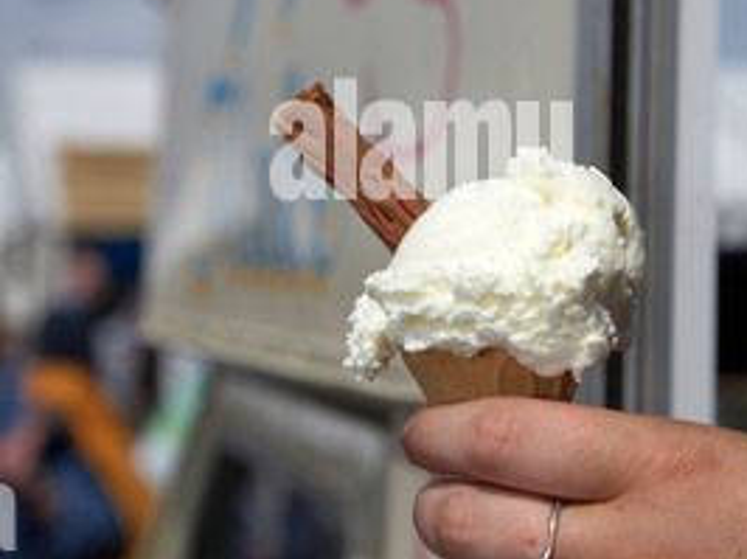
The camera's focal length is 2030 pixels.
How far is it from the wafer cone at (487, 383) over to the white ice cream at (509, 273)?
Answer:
0.030 m.
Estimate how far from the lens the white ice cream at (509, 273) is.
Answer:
0.495 m.
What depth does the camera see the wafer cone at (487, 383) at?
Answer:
0.505 m.
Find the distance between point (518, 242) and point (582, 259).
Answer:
0.017 m.
